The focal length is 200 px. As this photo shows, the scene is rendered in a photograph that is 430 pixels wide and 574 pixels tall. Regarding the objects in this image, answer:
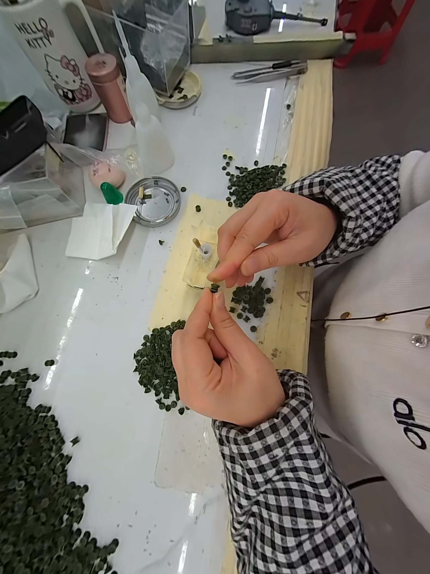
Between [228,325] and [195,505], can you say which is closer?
[228,325]

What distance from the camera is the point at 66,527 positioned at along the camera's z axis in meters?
0.20

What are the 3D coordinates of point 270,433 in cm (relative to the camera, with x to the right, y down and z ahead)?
(3.7, 9.8, 13.2)

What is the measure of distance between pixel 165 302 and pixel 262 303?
0.13 meters

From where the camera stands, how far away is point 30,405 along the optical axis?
23.0 centimetres

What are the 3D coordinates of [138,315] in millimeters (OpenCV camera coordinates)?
(-99, 37, 257)

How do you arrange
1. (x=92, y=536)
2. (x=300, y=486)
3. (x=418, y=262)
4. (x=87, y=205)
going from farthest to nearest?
(x=87, y=205) > (x=92, y=536) > (x=418, y=262) > (x=300, y=486)

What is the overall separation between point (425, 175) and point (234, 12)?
0.44 meters

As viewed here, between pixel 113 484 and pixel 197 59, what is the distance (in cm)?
64.5

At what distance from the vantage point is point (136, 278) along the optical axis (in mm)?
267

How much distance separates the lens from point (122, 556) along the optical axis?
0.20m

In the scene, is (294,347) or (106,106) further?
(106,106)

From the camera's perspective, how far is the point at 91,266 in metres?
0.27

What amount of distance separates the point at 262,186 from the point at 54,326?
0.34 meters

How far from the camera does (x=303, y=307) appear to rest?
25.2 cm

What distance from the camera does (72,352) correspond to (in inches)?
9.78

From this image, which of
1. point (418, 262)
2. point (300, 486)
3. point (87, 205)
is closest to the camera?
point (300, 486)

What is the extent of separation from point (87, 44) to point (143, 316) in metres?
0.41

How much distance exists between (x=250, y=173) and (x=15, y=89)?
377mm

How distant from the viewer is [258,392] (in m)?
0.14

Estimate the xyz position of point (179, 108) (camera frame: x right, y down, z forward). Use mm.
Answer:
(-60, -302, 335)

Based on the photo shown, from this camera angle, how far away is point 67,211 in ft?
0.91
